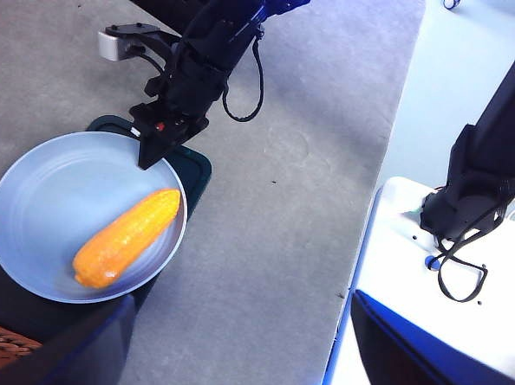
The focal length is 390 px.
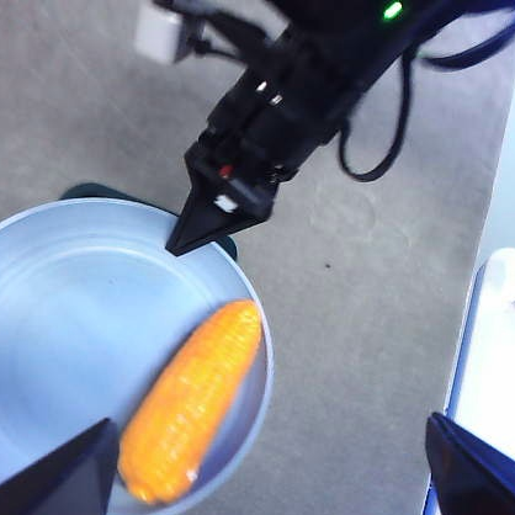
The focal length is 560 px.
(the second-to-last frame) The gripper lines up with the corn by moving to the left.
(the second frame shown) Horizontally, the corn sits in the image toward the left.
